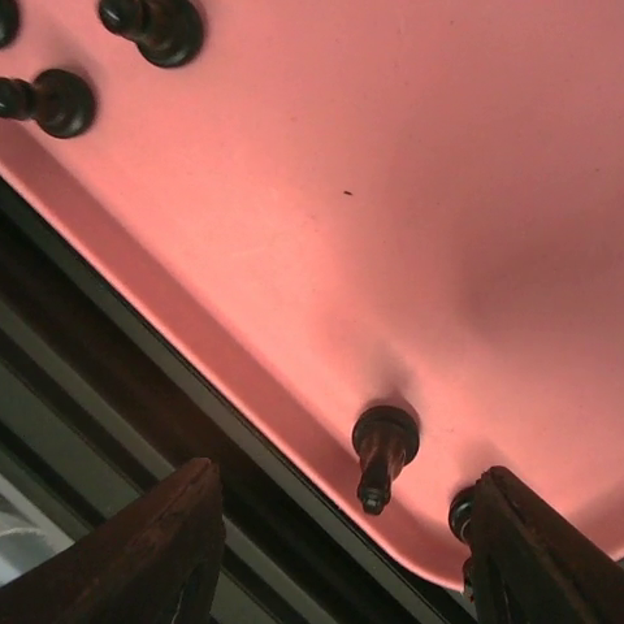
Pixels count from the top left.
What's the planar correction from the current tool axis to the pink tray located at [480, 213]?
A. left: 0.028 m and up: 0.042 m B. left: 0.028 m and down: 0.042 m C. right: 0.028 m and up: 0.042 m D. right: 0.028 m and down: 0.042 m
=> C. right: 0.028 m and up: 0.042 m
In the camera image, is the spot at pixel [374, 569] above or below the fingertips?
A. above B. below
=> B. below
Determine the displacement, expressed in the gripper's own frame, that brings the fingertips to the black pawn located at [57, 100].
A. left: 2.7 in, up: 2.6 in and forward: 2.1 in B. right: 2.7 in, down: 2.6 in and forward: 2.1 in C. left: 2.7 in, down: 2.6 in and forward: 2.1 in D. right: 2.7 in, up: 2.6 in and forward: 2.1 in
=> A. left: 2.7 in, up: 2.6 in and forward: 2.1 in
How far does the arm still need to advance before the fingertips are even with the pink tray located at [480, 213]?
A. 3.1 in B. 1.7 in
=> B. 1.7 in
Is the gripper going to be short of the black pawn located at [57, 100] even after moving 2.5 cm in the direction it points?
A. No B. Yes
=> B. Yes
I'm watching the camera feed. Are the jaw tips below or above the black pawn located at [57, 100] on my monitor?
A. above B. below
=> B. below
